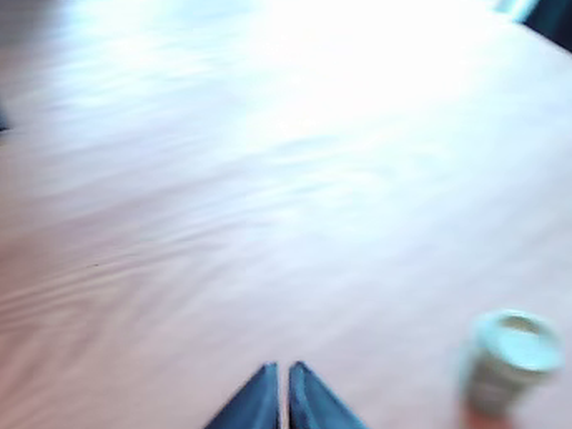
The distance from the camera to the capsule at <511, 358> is 33 cm.
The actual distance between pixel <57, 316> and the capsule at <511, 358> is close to 20 cm.
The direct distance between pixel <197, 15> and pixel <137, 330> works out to 32 cm.
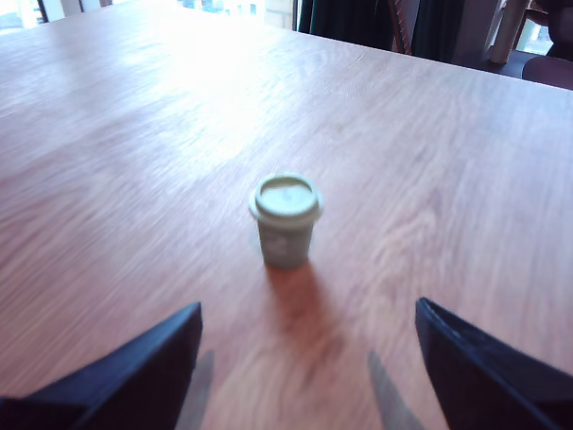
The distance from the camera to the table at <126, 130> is 34 cm.
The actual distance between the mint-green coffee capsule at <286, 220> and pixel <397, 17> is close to 113 cm.
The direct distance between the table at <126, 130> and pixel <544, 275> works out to 30 cm.
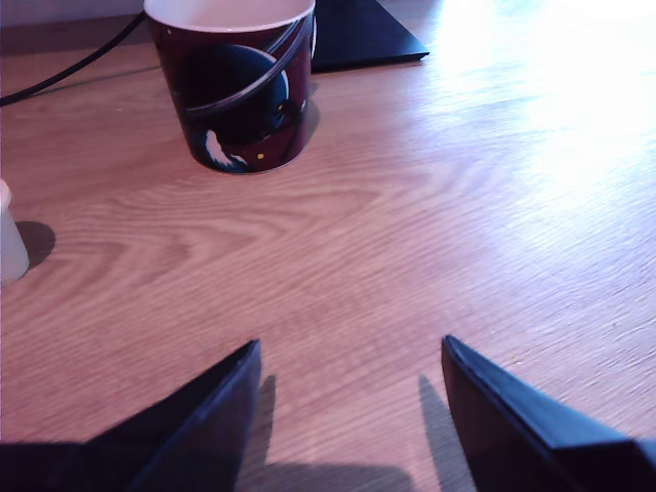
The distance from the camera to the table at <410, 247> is 22 cm.
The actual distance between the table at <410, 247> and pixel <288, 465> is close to 11 cm.
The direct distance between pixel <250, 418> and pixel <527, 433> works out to 7 cm.
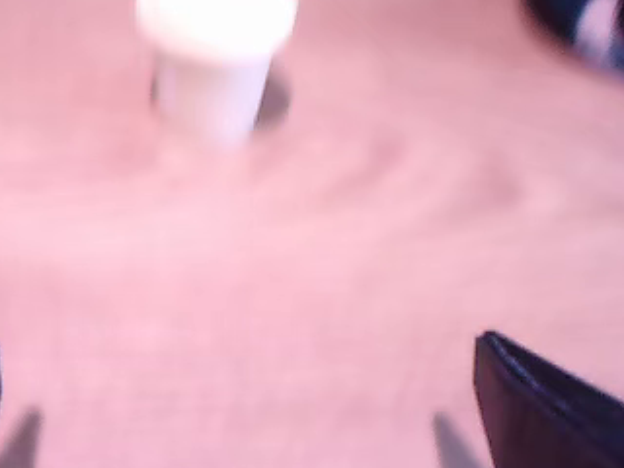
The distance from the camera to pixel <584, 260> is 21 cm.
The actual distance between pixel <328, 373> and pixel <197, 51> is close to 7 cm.
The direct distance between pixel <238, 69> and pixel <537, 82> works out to 10 cm.
